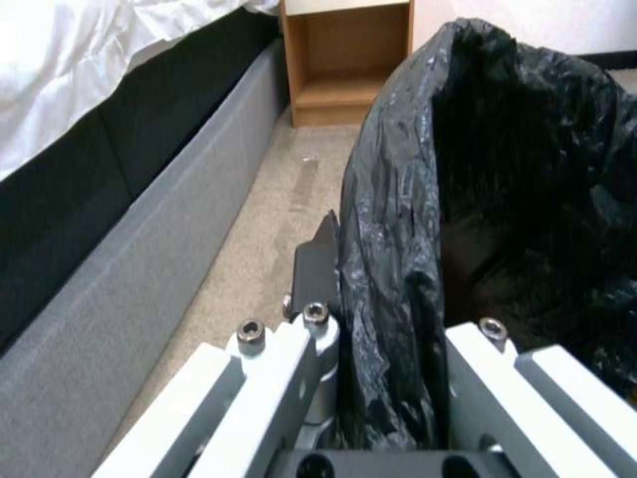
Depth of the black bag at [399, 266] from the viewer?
The camera is 9.7 centimeters from the black bag at [399, 266].
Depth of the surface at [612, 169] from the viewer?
The camera is 16.9 centimeters from the surface at [612, 169].
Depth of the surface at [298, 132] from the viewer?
The camera is 111.5 centimeters from the surface at [298, 132].
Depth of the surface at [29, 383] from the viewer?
The camera is 34.6 centimeters from the surface at [29, 383].
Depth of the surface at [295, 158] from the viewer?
The camera is 99.1 centimeters from the surface at [295, 158].
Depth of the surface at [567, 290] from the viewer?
The camera is 19.5 centimeters from the surface at [567, 290].
